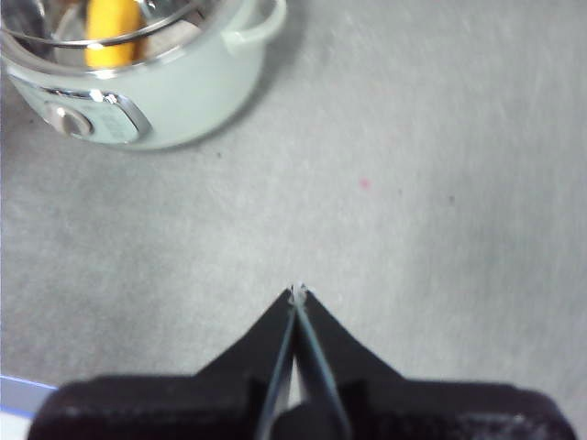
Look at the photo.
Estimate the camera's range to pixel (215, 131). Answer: Maybe 45.5cm.
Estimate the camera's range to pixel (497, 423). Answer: Maybe 5.4cm.
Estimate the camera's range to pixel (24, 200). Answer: Maybe 43.1cm.
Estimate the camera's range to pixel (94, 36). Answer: Maybe 38.2cm.
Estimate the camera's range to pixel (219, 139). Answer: Maybe 45.2cm.
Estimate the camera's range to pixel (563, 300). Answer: Maybe 38.4cm.
